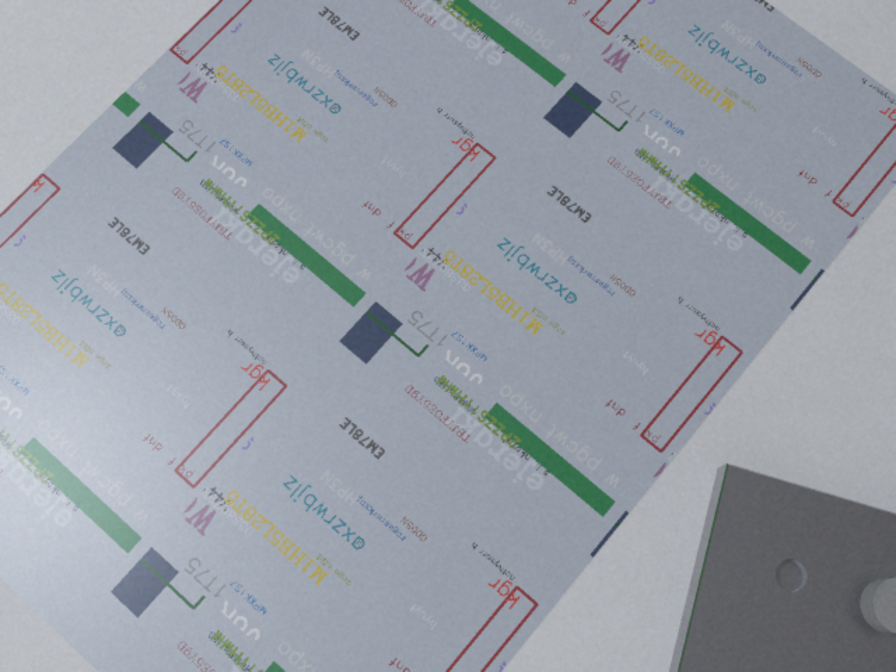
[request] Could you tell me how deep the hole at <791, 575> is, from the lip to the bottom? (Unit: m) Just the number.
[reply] 0.004
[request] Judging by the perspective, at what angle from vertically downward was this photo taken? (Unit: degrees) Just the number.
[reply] 14
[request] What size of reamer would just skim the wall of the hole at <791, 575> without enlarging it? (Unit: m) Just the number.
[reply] 0.009
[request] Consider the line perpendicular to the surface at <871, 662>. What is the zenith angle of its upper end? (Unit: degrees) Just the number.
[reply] 0
